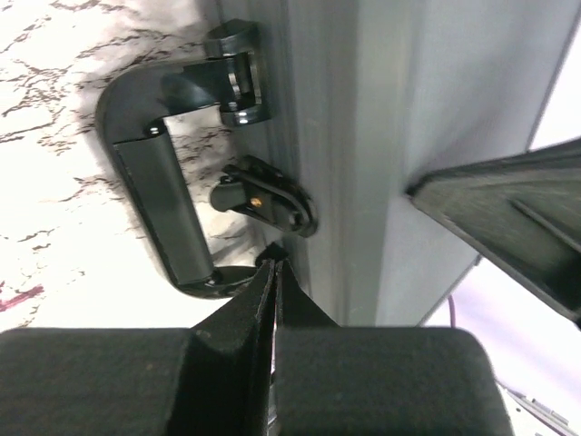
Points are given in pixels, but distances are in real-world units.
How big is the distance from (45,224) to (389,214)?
0.145m

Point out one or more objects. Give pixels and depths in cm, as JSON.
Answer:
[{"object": "latch", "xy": [268, 203], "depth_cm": 17.0}, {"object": "handle", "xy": [164, 209], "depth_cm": 16.4}]

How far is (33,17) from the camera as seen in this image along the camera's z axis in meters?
0.119

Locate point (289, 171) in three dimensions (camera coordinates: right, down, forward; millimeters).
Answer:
(-2, -23, 162)

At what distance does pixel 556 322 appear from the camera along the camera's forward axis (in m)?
0.607

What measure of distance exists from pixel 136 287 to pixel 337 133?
14.2cm

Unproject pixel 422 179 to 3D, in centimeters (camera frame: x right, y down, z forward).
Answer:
(5.3, -1.8, 14.7)

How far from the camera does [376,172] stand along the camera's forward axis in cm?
13.0

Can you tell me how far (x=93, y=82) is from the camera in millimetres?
139

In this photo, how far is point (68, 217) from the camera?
0.155 m

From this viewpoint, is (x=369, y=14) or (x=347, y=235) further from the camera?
(x=347, y=235)

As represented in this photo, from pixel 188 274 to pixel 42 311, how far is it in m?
0.068

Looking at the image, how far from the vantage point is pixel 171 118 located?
16.8 centimetres

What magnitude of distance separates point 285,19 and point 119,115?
0.071 m

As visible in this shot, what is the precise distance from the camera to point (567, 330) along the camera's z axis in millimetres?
598

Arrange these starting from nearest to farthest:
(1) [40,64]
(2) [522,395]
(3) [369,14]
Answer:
(3) [369,14]
(1) [40,64]
(2) [522,395]

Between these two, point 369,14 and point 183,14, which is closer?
point 369,14

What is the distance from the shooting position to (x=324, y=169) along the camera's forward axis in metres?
0.142
